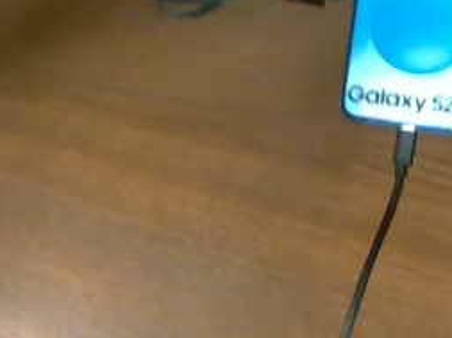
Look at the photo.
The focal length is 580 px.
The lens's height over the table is 0.395 metres.
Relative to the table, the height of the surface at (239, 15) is 0.000 metres.
